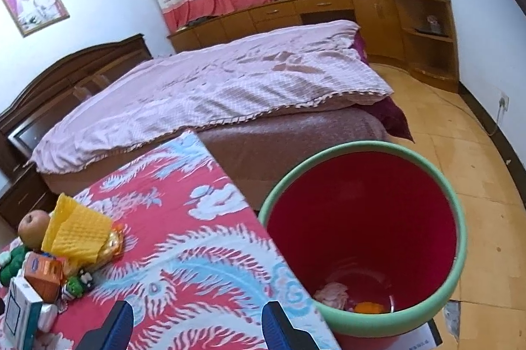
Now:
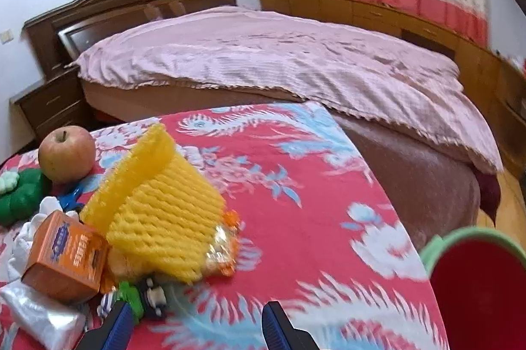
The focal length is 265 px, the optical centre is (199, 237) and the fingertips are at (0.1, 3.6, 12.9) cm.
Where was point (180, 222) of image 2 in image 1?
[84, 235]
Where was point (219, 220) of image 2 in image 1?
[110, 230]
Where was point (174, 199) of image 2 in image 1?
[79, 225]
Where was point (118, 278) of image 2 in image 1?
[67, 276]
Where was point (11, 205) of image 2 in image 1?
[10, 270]
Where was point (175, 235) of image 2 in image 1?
[82, 241]
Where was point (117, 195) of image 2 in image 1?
[53, 232]
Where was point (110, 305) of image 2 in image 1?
[65, 290]
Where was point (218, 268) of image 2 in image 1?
[112, 252]
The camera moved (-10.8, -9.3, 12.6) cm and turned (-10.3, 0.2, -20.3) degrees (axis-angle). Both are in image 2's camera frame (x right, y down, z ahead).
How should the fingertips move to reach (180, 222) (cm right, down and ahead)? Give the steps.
Match in image 1: (84, 235)
Lens distortion: too large to triangulate
Depth: about 15.9 cm
Right of the camera = (x - centre x) * depth / focal length = (180 - 199) * 15.9 / 265 = -1.1 cm
Down from the camera = (y - centre y) * depth / focal length = (222 - 237) * 15.9 / 265 = -0.9 cm
Offset = (right, down, depth) - fingertips = (-1.1, -0.9, 15.9) - (0.1, 3.6, 12.9) = (-1.2, -4.5, 3.0) cm
Is that point where the fingertips would close? no
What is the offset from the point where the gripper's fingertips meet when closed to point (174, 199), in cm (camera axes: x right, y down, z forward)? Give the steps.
Match in image 1: (79, 225)
Lens distortion: too large to triangulate
Depth: about 15.7 cm
Right of the camera = (x - centre x) * depth / focal length = (174 - 199) * 15.7 / 265 = -1.5 cm
Down from the camera = (y - centre y) * depth / focal length = (199 - 237) * 15.7 / 265 = -2.3 cm
Offset = (right, down, depth) - fingertips = (-1.5, -2.3, 15.7) - (0.1, 3.6, 12.9) = (-1.6, -5.9, 2.8) cm
Is that point where the fingertips would close? no
